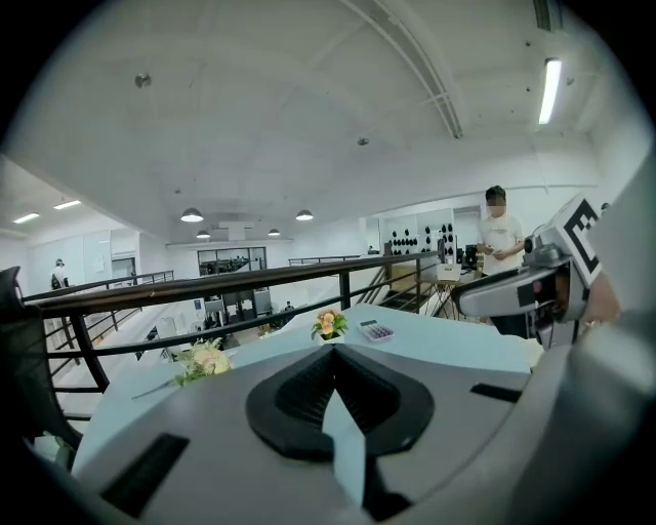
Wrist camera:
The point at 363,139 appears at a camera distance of 203.8 cm.
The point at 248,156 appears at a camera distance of 274.3 cm.
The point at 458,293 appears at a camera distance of 16.9 cm.
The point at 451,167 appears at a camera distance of 228.0 cm.
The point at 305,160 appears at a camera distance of 329.1 cm.
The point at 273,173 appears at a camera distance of 358.0 cm.
